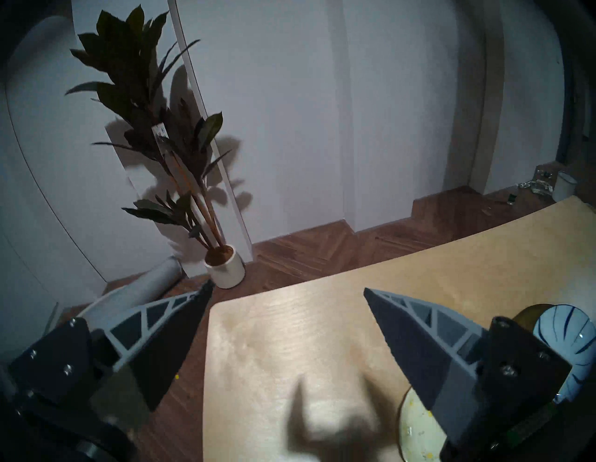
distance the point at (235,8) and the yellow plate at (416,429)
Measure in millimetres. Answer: 1636 millimetres.
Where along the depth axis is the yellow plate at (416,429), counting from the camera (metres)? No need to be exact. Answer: 0.24 metres.
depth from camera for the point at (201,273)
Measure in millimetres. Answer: 1657 millimetres.
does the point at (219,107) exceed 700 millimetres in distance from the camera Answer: Yep.
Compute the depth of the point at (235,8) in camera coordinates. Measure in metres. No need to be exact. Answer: 0.96 metres.
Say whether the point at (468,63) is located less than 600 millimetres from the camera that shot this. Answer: Nope.
